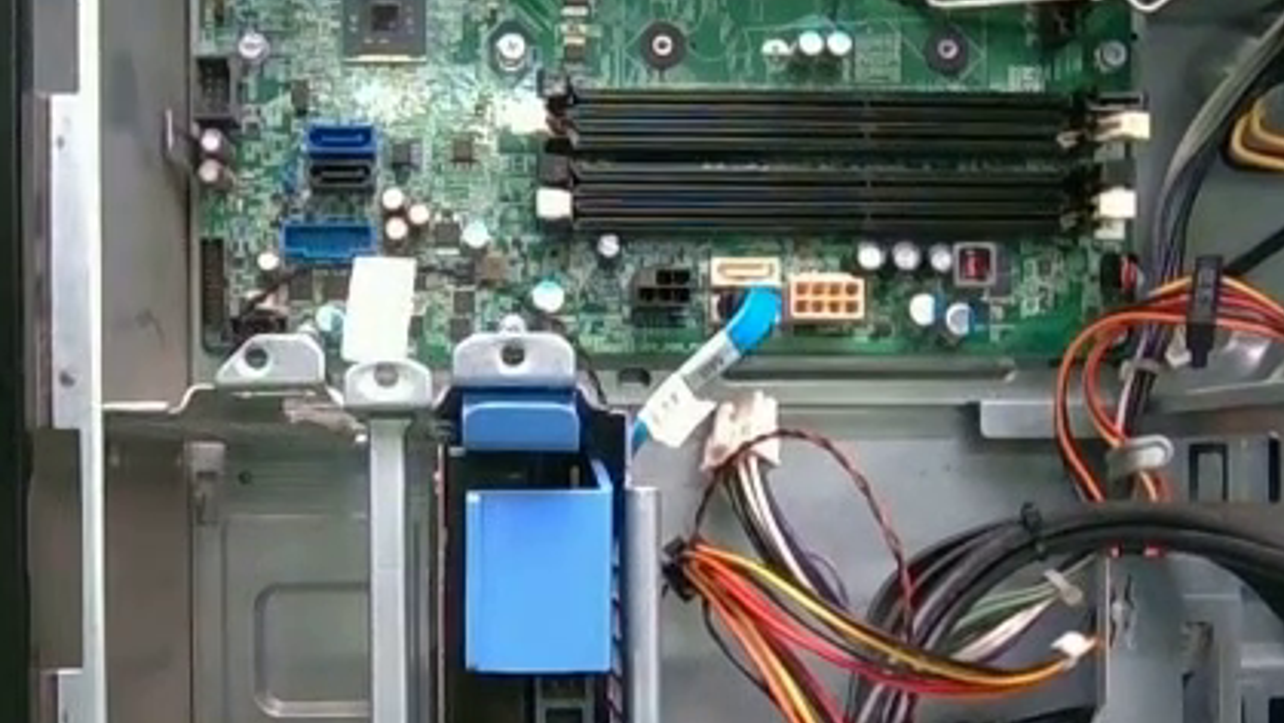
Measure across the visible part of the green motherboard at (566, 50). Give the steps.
Actual size ≈ 24.5 cm
Edges: (197, 50), (1129, 50)
Size in the image = 1129 - 197 = 932 px
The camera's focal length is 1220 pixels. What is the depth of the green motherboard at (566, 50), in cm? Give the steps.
Depth = focal length × actual size / size in the image = 1220 × 24.5 / 932 = 32.1 cm
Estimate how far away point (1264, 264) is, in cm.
33.4
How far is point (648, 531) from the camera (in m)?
0.186
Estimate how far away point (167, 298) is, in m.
0.296
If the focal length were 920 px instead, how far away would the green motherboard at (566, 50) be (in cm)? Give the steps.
Depth = focal length × actual size / size in the image = 920 × 24.5 / 932 = 24.2 cm
